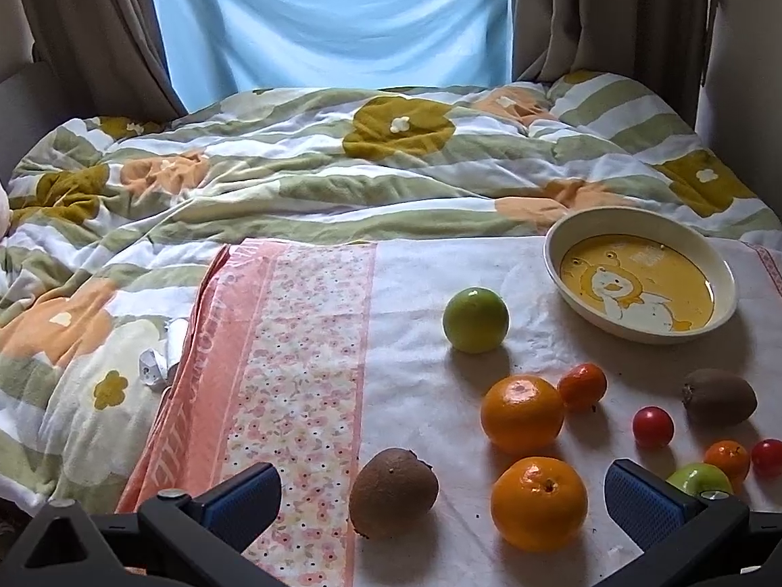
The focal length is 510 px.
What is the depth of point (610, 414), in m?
0.381
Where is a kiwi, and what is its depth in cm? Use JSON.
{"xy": [393, 493], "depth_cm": 30.4}
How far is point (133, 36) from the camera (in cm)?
110.8
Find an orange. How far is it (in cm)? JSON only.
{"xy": [540, 502], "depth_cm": 28.6}
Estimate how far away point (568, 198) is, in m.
0.915
